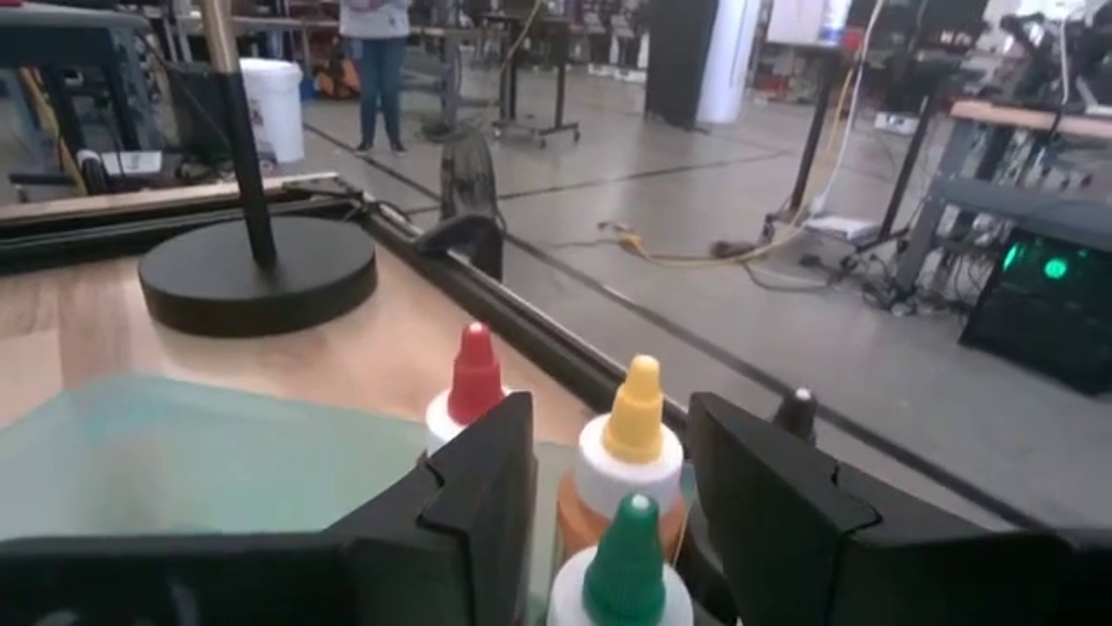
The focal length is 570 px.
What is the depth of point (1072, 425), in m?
1.711
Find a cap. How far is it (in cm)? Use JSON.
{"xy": [631, 435], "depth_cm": 13.8}
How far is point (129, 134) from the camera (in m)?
3.039
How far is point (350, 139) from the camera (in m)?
3.999
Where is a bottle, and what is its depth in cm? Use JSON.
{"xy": [615, 588], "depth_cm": 9.9}
